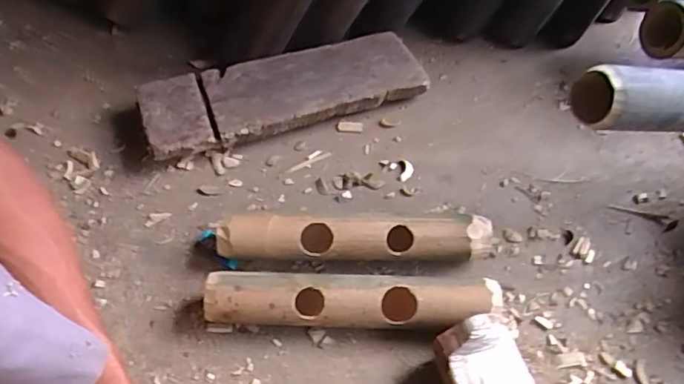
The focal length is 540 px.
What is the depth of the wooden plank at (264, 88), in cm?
68.5
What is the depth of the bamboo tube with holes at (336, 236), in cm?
54.7
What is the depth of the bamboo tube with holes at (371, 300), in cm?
52.2
